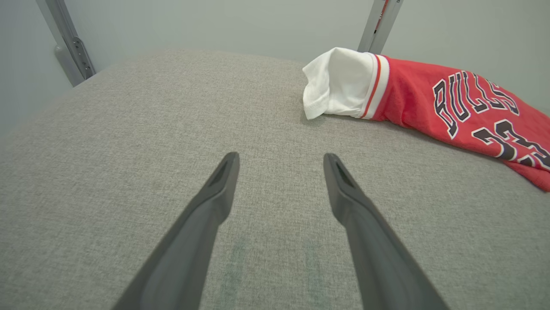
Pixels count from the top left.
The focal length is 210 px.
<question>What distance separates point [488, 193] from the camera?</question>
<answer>about 19.4 centimetres</answer>
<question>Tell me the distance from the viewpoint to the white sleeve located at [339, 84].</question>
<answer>about 23.4 centimetres</answer>
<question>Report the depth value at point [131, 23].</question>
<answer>about 67.5 centimetres</answer>
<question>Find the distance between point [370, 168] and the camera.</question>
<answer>about 20.1 centimetres</answer>
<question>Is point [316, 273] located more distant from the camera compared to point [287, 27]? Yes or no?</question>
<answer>no</answer>
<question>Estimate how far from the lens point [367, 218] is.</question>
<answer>about 7.0 centimetres</answer>
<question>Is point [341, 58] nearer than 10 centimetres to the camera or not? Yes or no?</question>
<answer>no</answer>
